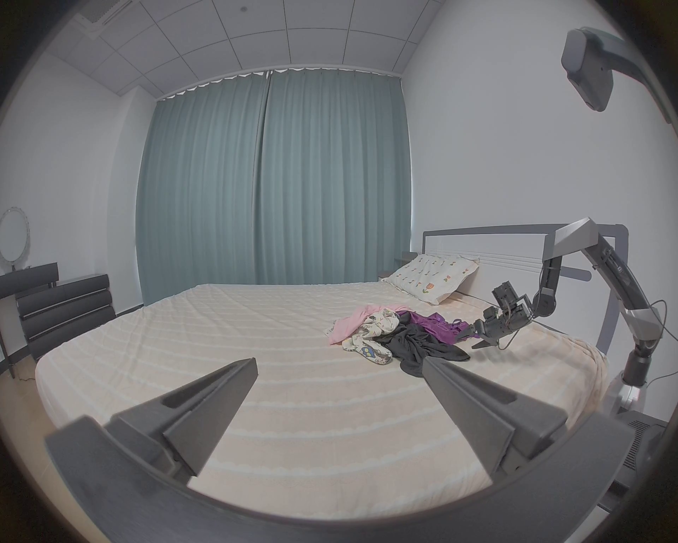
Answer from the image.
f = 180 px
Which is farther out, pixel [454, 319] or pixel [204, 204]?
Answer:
pixel [204, 204]
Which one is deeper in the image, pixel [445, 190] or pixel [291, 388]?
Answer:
pixel [445, 190]
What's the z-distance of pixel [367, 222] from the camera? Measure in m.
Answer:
about 1.83 m
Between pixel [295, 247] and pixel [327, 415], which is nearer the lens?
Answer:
pixel [327, 415]
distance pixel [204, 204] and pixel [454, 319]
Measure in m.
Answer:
about 2.33 m
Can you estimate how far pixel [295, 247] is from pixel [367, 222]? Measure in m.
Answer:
about 0.78 m
